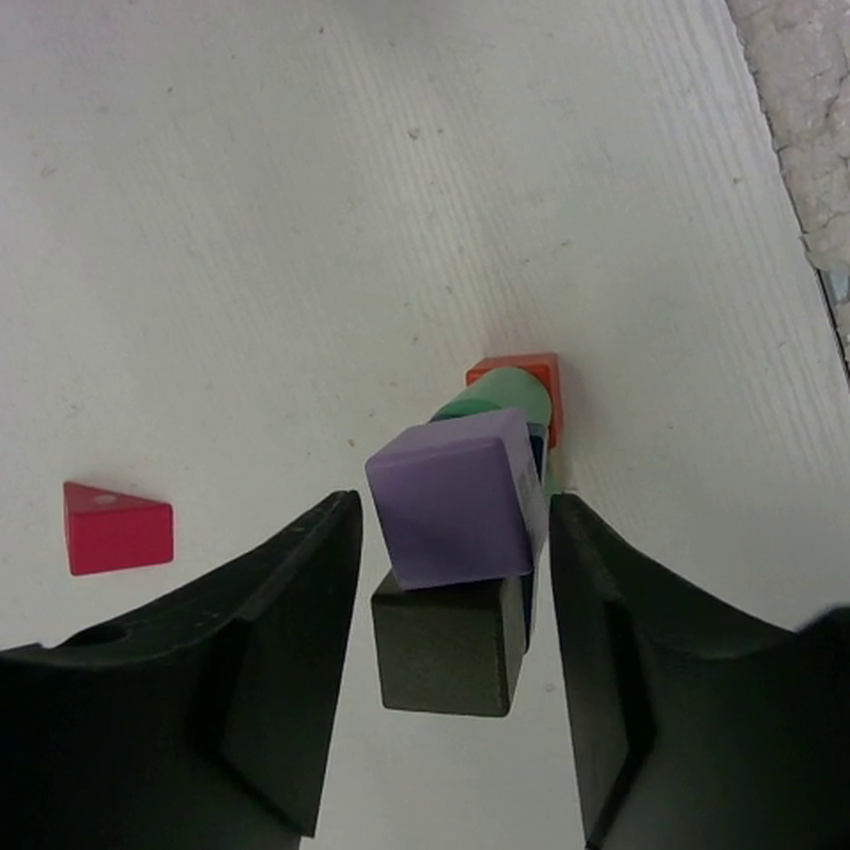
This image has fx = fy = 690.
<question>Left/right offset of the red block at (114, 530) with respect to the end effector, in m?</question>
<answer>Approximately 0.154 m left.</answer>
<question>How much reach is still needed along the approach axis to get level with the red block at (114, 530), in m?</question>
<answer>0.088 m more.</answer>
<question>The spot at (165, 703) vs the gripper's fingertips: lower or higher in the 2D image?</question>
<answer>The spot at (165, 703) is lower in the 2D image.</answer>
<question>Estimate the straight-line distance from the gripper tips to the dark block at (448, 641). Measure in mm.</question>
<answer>20 mm.</answer>
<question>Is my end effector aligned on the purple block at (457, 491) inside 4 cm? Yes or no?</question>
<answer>Yes.</answer>
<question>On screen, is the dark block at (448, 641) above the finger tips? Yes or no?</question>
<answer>No.</answer>
